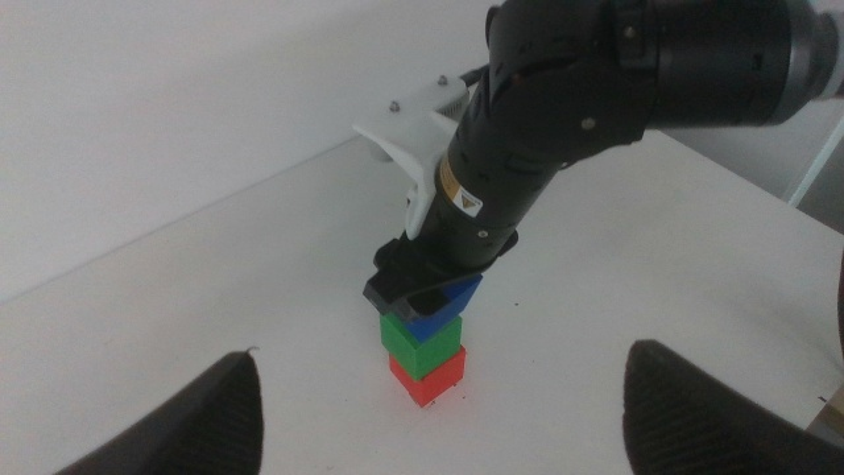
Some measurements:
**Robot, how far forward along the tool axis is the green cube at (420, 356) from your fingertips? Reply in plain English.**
Moving straight along its axis, the tool tip reaches the level of the green cube at (420, 356) after 32.3 centimetres.

